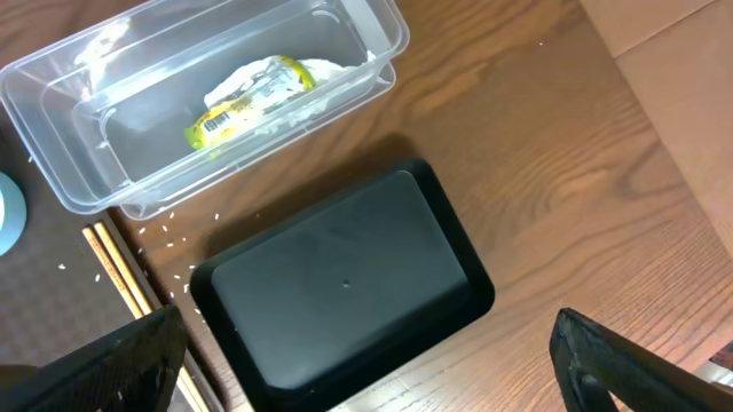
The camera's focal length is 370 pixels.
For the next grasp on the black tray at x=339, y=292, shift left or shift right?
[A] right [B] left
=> B
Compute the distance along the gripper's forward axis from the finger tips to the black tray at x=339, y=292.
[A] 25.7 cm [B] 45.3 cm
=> A
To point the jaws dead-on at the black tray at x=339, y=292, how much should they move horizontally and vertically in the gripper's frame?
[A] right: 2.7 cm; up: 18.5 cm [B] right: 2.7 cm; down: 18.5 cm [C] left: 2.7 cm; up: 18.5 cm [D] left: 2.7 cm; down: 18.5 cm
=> D
